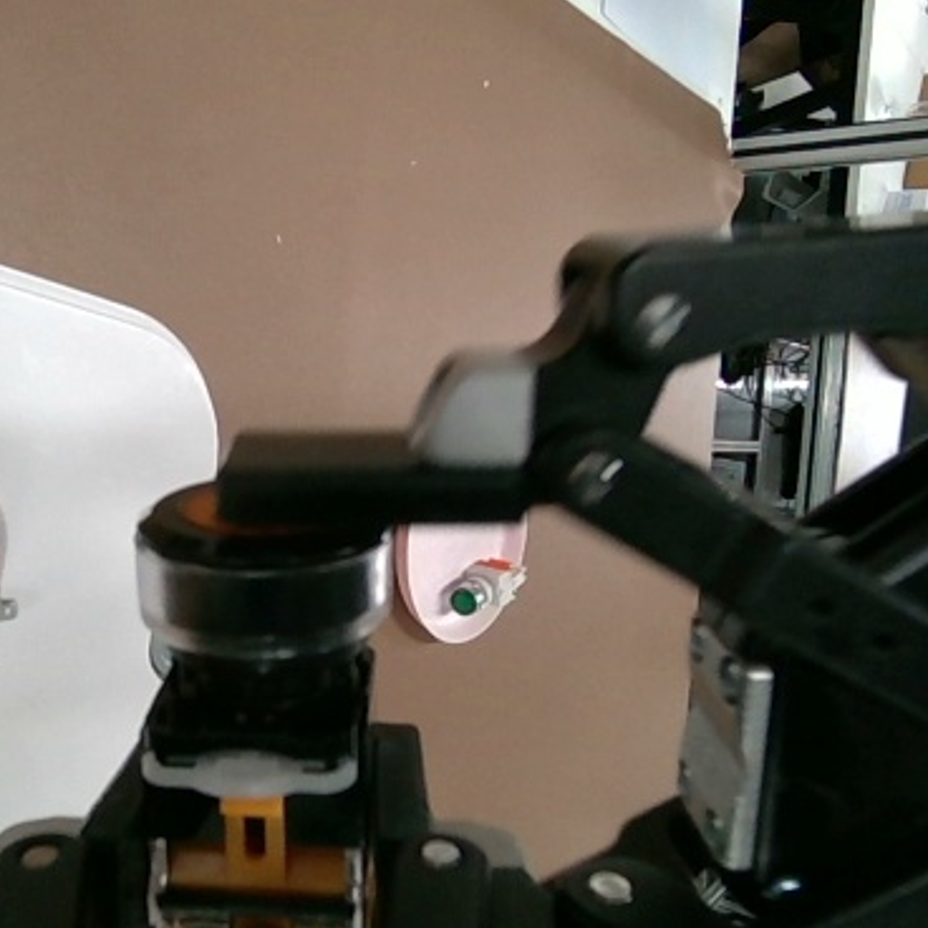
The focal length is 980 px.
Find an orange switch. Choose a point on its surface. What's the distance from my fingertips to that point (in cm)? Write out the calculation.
Where the fingertips would meet: at (274, 814), depth ≈ 16.4 cm
Orange switch: at (258, 583), depth ≈ 11.7 cm
Ahead = object depth - fingertip depth = 11.7 - 16.4 = -4.7 cm
Right of the fingertips ≈ 0.1 cm
Down from the fingertips ≈ -4.6 cm
Distance = √(ahead² + right² + down²) = √((-4.7)² + 0.1² + (-4.6)²) = 6.6 cm
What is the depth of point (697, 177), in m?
1.215
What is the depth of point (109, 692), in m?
0.396
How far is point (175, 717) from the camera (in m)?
0.125
